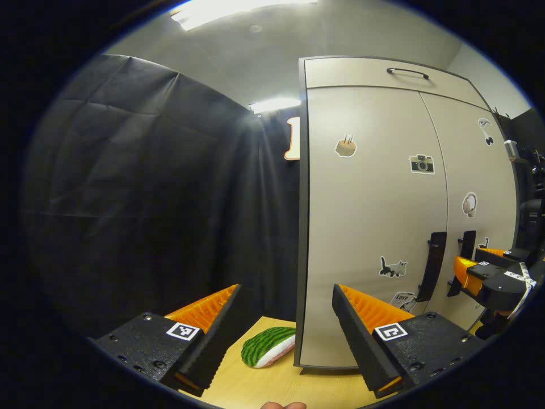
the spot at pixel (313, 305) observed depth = 12.0 in
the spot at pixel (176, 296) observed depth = 22.5 in
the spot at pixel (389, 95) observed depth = 9.6 in
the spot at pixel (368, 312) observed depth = 3.4 in
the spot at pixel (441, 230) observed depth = 8.2 in
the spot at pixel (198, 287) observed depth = 26.6 in
